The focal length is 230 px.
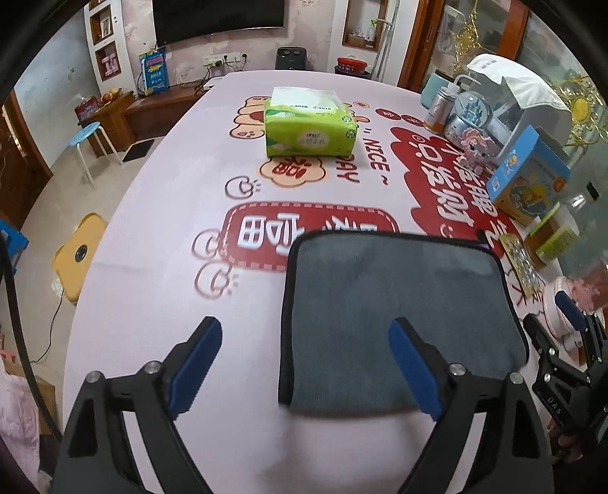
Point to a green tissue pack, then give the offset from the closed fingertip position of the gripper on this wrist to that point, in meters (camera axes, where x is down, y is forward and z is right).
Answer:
(310,125), offset (-0.218, 0.160, 0.010)

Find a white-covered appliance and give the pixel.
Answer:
(521, 95)

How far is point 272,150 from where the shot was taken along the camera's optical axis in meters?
0.321

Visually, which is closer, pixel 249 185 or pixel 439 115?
pixel 249 185

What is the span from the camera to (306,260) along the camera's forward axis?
0.232 meters

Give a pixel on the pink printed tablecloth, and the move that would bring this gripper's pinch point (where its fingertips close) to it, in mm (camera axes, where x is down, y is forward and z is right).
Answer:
(160,289), offset (-1, 88, -154)

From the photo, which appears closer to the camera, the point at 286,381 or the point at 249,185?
the point at 286,381

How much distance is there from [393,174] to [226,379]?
35.6 cm

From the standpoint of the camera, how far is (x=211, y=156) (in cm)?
33.1

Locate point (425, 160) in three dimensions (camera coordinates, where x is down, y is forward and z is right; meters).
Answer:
(-0.186, 0.375, 0.234)

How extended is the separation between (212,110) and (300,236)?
15.92 inches

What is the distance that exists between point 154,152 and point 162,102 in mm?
1704

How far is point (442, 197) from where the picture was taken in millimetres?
325

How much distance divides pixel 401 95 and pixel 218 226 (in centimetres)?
71.1

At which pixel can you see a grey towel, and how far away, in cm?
(371,291), 22.3 cm

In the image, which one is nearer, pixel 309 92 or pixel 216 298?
pixel 216 298

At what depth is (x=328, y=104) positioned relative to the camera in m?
0.309

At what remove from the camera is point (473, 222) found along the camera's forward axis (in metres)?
0.306

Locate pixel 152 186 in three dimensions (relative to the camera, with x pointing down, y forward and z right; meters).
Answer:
(-0.109, 0.294, -0.230)

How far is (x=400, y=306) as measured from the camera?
0.711 ft

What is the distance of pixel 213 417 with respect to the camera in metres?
0.162
